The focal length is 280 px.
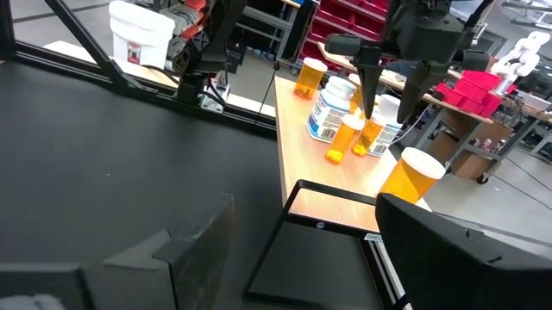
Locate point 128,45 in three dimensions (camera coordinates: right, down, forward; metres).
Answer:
(-1.123, -0.840, 2.092)

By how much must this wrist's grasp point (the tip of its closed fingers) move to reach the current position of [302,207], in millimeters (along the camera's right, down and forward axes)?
(13, 30, 154)

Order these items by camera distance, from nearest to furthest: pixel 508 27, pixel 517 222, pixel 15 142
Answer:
1. pixel 15 142
2. pixel 517 222
3. pixel 508 27

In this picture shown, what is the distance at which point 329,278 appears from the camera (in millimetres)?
393

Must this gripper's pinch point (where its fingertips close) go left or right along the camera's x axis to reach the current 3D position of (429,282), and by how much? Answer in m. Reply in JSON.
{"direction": "right", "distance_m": 0.030}

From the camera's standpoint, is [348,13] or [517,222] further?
[348,13]

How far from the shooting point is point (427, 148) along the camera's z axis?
3.461m

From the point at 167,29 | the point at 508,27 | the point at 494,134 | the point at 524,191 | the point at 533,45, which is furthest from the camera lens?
the point at 508,27

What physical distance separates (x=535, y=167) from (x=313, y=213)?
6153 mm

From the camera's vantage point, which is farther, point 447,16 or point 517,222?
point 517,222

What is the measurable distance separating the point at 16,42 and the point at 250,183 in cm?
56.0

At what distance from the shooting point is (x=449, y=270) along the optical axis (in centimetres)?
6.7

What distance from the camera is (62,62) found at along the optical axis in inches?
23.09

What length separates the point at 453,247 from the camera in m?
0.066

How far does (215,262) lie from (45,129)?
0.495 meters

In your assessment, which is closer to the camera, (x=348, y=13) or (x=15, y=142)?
(x=15, y=142)

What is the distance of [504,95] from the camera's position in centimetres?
267.6

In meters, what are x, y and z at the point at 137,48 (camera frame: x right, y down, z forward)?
(-1.062, -0.817, 2.101)

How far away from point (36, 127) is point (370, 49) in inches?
19.75

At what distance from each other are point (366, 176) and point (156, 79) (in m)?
0.555

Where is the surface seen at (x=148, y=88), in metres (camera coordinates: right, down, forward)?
(-0.284, -0.150, 0.612)

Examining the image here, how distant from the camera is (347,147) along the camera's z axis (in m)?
0.354

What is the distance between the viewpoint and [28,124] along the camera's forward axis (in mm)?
429

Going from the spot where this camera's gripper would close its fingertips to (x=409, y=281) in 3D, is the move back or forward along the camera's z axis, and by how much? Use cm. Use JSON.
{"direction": "back", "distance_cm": 2.5}

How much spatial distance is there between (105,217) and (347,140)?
318 mm

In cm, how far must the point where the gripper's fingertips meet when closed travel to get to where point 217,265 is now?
4.0

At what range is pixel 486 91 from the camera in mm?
2513
